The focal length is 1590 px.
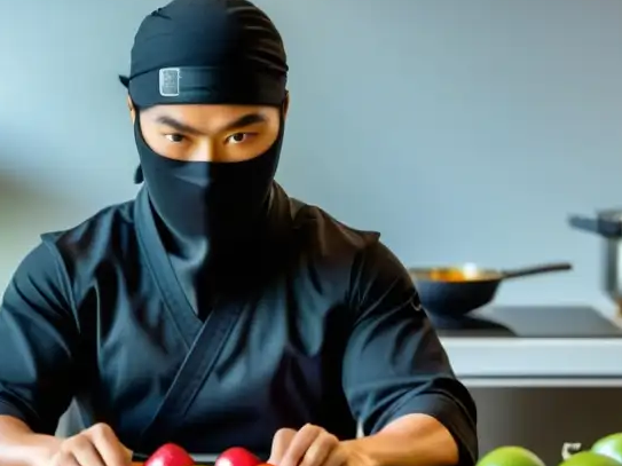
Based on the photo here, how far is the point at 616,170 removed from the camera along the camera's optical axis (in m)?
3.56

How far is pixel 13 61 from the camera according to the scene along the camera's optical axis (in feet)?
11.5

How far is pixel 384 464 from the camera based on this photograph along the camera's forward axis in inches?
76.9

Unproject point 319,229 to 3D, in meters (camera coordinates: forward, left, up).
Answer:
(2.30, -0.01, 0.00)

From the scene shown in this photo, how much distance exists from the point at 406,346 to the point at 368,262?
0.49 feet

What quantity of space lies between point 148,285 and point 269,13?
1.41m

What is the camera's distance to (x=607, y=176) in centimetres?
356

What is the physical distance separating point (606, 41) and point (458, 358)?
3.10ft

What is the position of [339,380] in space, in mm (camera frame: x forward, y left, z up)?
(2283, -41, -213)

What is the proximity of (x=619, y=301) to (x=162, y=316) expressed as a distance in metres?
1.41

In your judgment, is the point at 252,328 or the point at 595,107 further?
the point at 595,107

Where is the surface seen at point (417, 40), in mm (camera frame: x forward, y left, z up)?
(3526, -235, 425)

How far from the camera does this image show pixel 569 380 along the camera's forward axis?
3001mm

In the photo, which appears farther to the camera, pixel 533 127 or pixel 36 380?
pixel 533 127

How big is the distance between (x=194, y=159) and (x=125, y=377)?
14.4 inches

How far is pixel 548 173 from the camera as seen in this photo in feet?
11.7

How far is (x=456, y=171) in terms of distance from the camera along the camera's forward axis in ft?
11.6

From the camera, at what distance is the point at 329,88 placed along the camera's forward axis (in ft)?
11.6

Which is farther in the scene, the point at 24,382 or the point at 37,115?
the point at 37,115

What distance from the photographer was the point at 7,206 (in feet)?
11.5

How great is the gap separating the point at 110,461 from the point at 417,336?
592mm
